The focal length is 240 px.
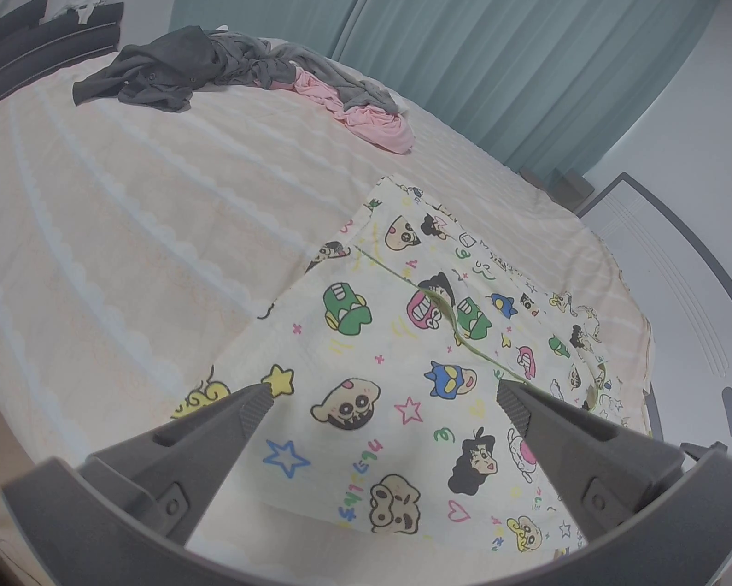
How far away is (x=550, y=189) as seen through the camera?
4.011 feet

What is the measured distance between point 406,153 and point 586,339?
1.748ft

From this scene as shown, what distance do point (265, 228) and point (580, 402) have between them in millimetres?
460

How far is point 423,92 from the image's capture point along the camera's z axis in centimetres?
105.8

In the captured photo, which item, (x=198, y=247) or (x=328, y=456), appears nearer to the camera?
(x=328, y=456)

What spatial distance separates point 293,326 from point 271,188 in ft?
0.555

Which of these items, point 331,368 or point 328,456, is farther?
point 331,368

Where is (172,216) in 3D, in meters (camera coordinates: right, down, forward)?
(-0.175, -0.064, 0.175)

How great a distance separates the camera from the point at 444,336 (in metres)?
0.227

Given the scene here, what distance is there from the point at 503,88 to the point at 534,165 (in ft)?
1.890

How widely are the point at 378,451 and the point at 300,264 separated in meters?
0.161

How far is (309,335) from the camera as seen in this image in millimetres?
169

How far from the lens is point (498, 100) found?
38.05 inches

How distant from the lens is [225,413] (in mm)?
69

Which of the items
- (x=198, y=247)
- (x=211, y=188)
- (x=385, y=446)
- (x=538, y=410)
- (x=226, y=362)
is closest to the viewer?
(x=538, y=410)

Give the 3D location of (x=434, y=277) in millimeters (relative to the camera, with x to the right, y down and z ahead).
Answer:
(71, -16, 243)

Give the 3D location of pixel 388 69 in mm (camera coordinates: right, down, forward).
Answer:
(104, -1242, 1000)

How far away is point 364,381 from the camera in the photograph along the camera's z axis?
17.4 centimetres

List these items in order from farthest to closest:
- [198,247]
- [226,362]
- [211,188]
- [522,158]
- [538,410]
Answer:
1. [522,158]
2. [211,188]
3. [198,247]
4. [226,362]
5. [538,410]

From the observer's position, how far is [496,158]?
1241 millimetres

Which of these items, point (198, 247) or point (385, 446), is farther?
point (198, 247)

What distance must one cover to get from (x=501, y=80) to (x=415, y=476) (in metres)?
1.632

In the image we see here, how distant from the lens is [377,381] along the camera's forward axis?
0.587 ft
